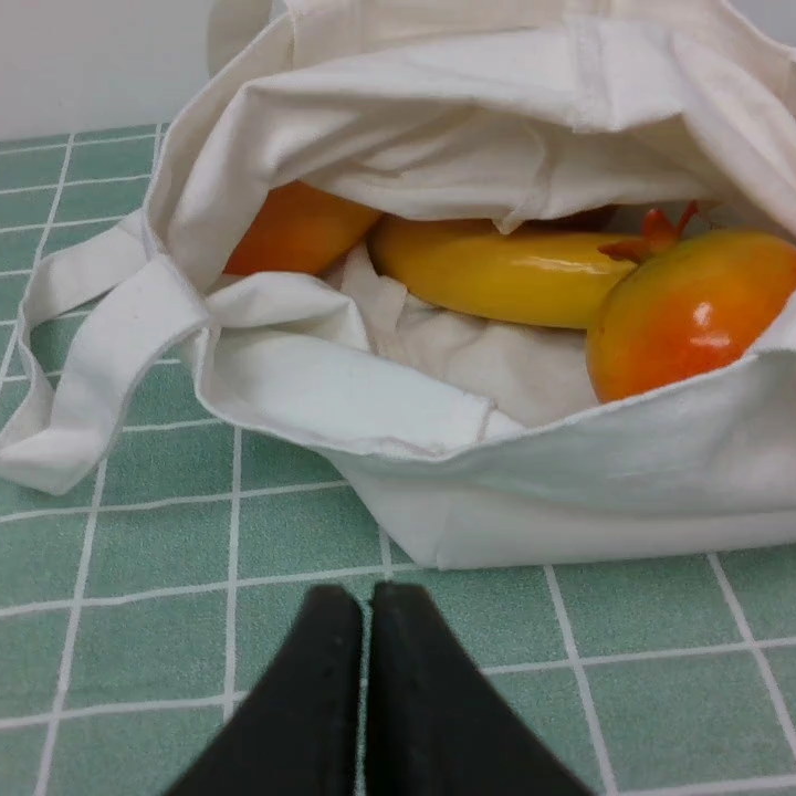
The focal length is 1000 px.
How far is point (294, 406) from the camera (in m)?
0.280
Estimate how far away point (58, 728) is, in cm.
27.8
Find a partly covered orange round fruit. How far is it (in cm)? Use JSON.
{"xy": [312, 224], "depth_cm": 36.0}
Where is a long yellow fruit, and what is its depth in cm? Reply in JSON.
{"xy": [533, 278], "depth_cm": 35.1}
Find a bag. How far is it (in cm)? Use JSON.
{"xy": [513, 112], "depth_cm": 28.9}
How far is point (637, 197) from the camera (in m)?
0.316
